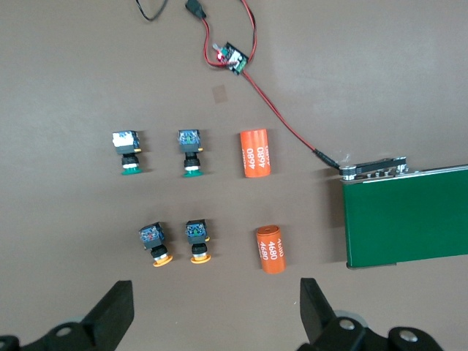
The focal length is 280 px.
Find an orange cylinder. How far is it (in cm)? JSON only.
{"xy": [268, 239], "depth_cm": 50.9}
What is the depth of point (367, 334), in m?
0.101
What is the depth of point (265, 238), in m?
0.510
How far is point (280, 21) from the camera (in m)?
0.483
